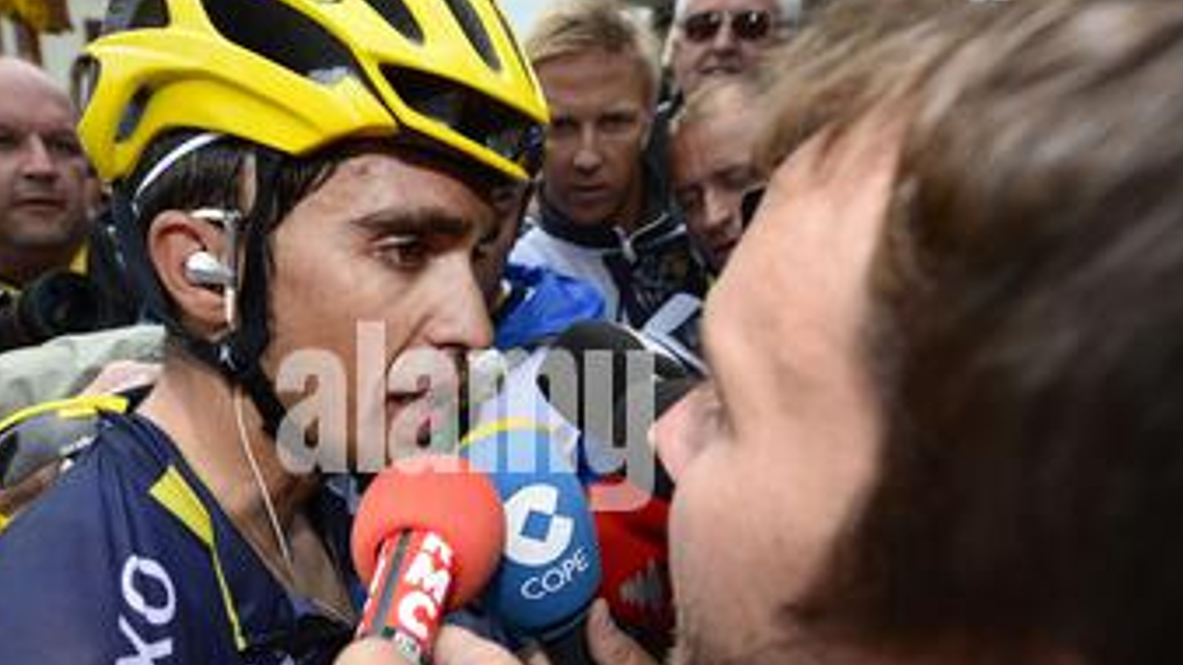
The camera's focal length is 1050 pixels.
**What distance is there between the yellow cycling helmet near (309, 50) and the blue microphone near (544, 551) (meters)?**
0.30 metres.

**What distance is there between the red microphone near (425, 547) and the cyclist in yellow helmet near (232, 453) (meters)?**
0.20 metres.

**Edge to edge, how wide is the red microphone near (425, 547) (meters)?**
0.06 metres.

**The cyclist in yellow helmet near (232, 453) or the red microphone near (425, 547), farther from camera?**
The cyclist in yellow helmet.

